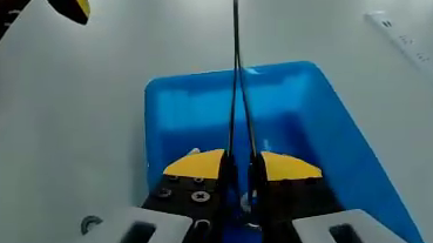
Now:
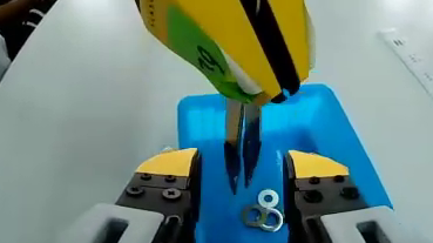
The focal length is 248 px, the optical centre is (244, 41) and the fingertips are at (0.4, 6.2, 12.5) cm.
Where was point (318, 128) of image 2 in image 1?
[306, 110]
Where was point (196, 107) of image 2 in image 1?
[166, 89]
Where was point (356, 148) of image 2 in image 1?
[349, 129]
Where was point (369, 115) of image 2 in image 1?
[361, 96]
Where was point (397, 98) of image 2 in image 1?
[390, 78]
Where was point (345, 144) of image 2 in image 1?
[337, 126]
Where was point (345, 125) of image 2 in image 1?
[336, 104]
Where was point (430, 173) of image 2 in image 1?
[430, 154]
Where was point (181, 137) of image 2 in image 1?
[148, 122]
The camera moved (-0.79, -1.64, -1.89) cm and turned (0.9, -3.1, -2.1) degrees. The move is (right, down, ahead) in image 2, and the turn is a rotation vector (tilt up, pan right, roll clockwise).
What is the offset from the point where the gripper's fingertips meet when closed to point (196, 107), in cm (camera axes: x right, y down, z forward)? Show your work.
In image 1: (166, 89)
Lens distortion: too large to triangulate
Estimated depth ~ 17.1 cm
Right of the camera ~ -3.4 cm
Down from the camera ~ 4.7 cm
Offset = (right, down, depth) - fingertips = (-3.4, 4.7, 17.1) - (0.4, 6.2, 12.5) = (-3.8, -1.5, 4.6) cm
Between the fingers? no
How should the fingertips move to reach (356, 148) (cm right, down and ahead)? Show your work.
In image 1: (349, 129)
Lens distortion: too large to triangulate
Estimated depth ~ 15.1 cm
Right of the camera ~ 7.9 cm
Down from the camera ~ 7.6 cm
Offset = (right, down, depth) - fingertips = (7.9, 7.6, 15.1) - (0.4, 6.2, 12.5) = (7.5, 1.4, 2.6) cm
Between the fingers? no
